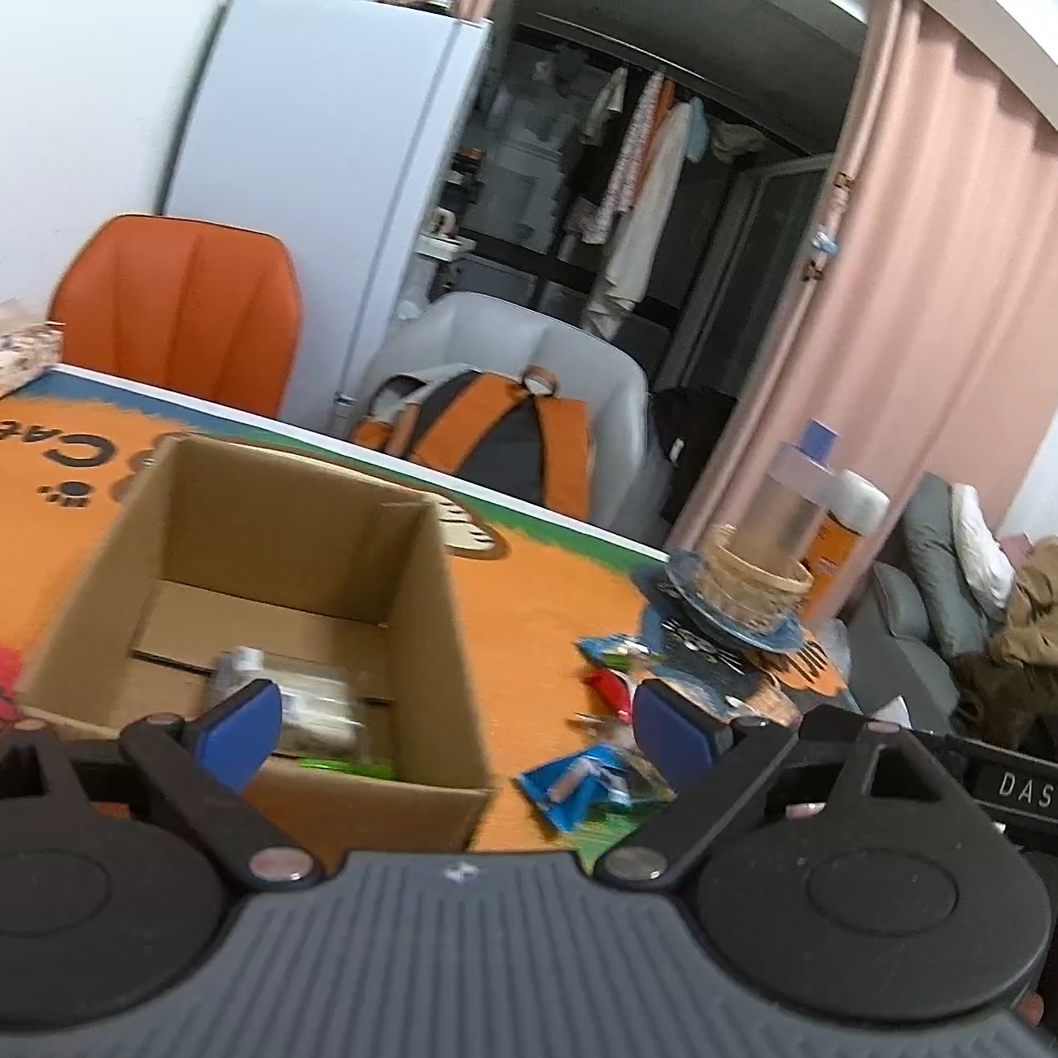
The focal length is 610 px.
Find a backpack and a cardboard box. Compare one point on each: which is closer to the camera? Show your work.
Backpack: at (516, 439), depth ≈ 87.8 cm
Cardboard box: at (231, 545), depth ≈ 34.1 cm
Depths: 34.1 < 87.8
Answer: cardboard box
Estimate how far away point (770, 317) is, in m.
2.19
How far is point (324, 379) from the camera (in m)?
1.19
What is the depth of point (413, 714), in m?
0.28
